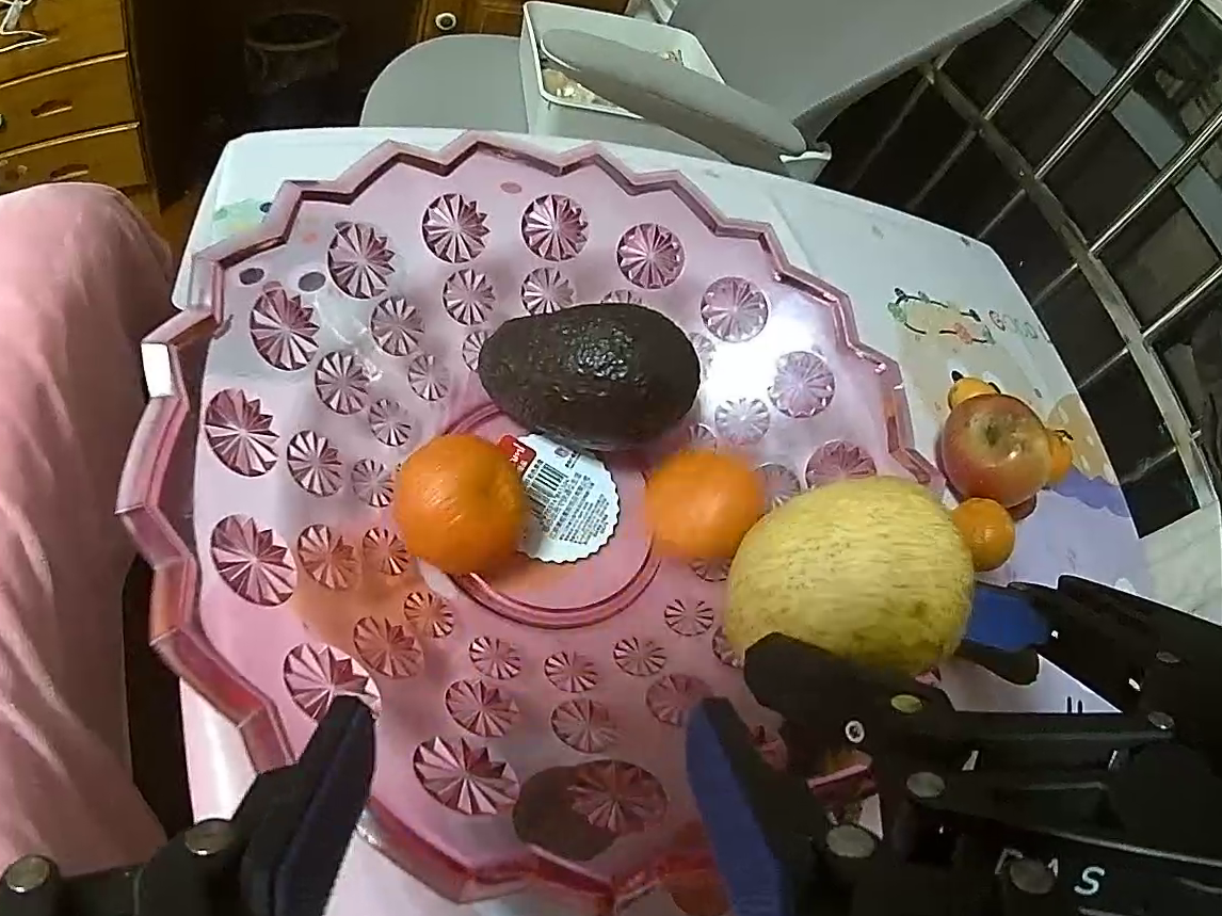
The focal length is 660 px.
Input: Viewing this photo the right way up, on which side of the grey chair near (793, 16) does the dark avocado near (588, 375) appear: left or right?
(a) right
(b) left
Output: b
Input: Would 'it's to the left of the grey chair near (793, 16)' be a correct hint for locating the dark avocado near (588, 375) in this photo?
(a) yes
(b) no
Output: a
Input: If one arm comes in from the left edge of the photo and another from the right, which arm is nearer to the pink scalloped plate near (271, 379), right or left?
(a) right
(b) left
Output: b
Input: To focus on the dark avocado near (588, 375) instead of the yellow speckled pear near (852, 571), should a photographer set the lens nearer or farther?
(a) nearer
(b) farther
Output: b
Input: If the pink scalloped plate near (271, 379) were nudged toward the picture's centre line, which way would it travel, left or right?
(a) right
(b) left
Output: a
